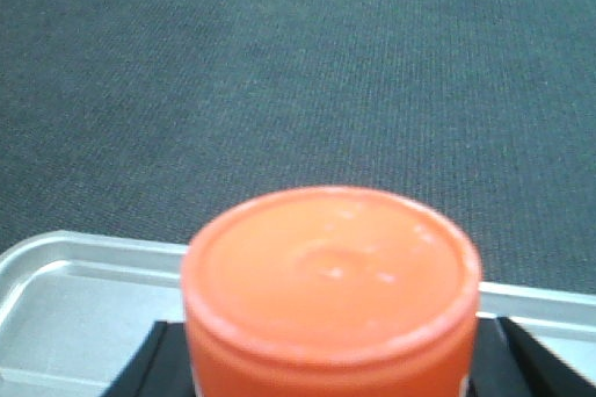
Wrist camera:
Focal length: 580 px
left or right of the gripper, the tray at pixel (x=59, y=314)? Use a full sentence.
To bring the tool in line with the tray at pixel (x=59, y=314), nudge it left.

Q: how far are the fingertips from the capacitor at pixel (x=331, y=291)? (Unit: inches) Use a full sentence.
The distance from the fingertips to the capacitor at pixel (x=331, y=291) is 1.8 inches.

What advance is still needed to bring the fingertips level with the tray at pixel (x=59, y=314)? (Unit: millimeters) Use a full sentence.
Depth-wise, along the approach, the tray at pixel (x=59, y=314) lies in front of the fingers by 48 millimeters.

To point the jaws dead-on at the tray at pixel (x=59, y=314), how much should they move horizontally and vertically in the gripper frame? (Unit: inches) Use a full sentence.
The sideways and vertical offset from the gripper's axis to the tray at pixel (x=59, y=314) is 3.1 inches to the left and 0.9 inches down.

